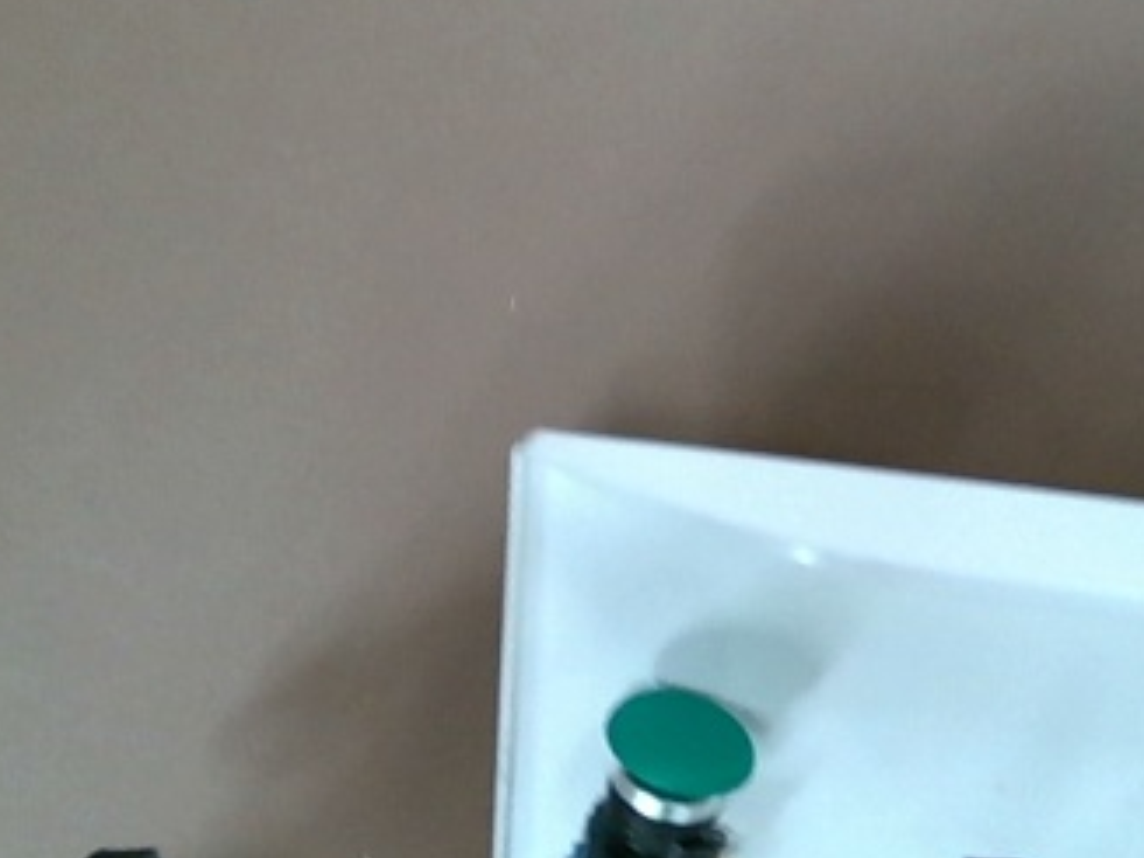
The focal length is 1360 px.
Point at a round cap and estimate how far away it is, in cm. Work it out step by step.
Pixel: (673, 737)
Endpoints: (633, 698), (727, 792)
Size in the image = √((727 − 633)² + (792 − 698)²) = 133 px
Actual size ≈ 3.0 cm
Distance from the camera = focal length × actual size / size in the image = 1360 × 3.0 / 133 = 30.7 cm
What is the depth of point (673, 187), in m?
0.393
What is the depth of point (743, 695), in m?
0.309
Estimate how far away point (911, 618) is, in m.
0.290
